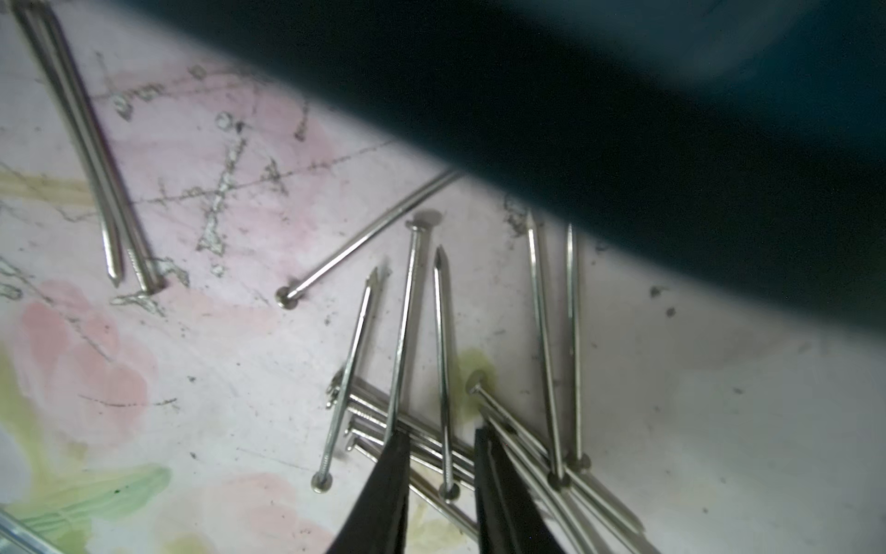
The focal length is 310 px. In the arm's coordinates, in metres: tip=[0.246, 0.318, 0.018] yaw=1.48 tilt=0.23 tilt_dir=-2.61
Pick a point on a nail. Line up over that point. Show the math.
Nail: at (287, 295)
Where the gripper would land: (442, 435)
Offset right in the image: about -0.048 m
Offset up in the image: about 0.042 m
Image right, in the arm's axes = (cos(yaw), sin(yaw)) = (cos(1.48), sin(1.48)) = (0.091, 0.996)
Image up, in the arm's axes = (-sin(yaw), cos(yaw)) = (-0.996, 0.091)
Move = offset right * image right + offset up * image up = -0.048 * (0.091, 0.996) + 0.042 * (-0.996, 0.091) = (-0.046, -0.044) m
Goal = tip + move = (0.246, 0.318) + (-0.046, -0.044) = (0.200, 0.274) m
Distance to move = sqrt((-0.046)^2 + (-0.044)^2) = 0.064 m
Lined up before moving (within 0.02 m)? 0.064 >= 0.02, so no
